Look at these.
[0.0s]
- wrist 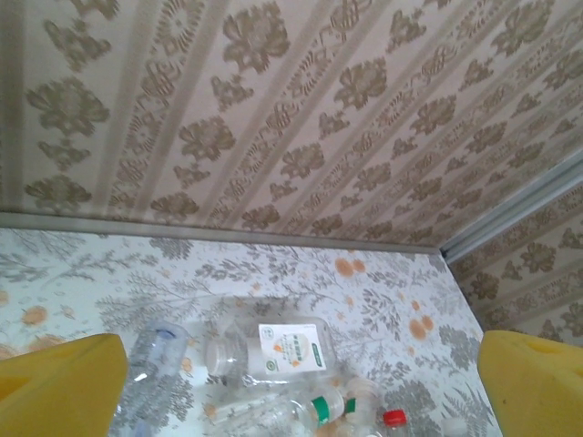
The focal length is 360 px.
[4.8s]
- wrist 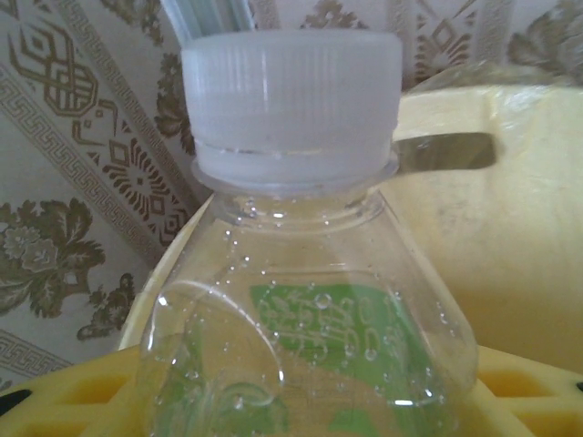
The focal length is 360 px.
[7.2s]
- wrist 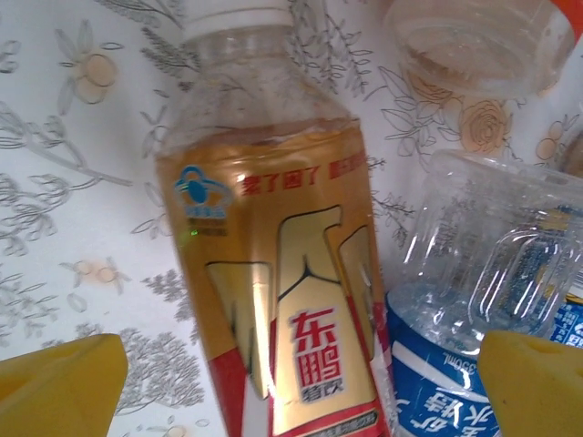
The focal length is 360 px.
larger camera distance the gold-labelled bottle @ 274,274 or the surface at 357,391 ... surface at 357,391
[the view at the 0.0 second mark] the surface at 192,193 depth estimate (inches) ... 19.5
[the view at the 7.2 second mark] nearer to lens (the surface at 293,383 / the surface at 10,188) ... surface at 293,383
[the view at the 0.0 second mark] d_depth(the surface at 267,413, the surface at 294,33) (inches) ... 3.4
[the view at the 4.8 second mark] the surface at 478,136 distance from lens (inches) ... 7.6
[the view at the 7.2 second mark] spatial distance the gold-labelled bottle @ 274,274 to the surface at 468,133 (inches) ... 5.1
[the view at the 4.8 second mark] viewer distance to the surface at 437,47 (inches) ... 8.6
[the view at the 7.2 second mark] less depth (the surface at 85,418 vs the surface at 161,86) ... surface at 85,418
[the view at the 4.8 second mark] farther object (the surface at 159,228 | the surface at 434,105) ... surface at 159,228
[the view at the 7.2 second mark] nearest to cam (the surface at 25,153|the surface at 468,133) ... surface at 25,153
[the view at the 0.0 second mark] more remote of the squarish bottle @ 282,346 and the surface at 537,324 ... surface at 537,324
